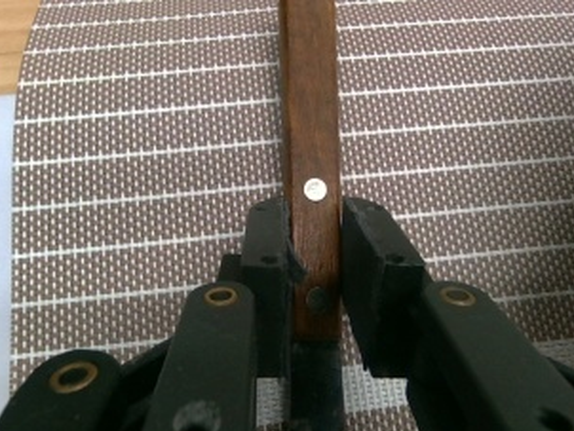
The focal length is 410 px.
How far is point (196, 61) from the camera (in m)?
0.13
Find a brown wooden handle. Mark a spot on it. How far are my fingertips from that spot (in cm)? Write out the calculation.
Where the fingertips would meet: at (308, 235), depth ≈ 11.2 cm
Brown wooden handle: at (308, 86), depth ≈ 9.8 cm
Forward = object depth - fingertip depth = 9.8 - 11.2 = -1.4 cm
Right of the fingertips ≈ -0.1 cm
Down from the fingertips ≈ -3.6 cm
Distance = √(forward² + right² + down²) = √((-1.4)² + (-0.1)² + (-3.6)²) = 3.9 cm
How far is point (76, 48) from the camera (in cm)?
13.0
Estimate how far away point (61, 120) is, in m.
0.12
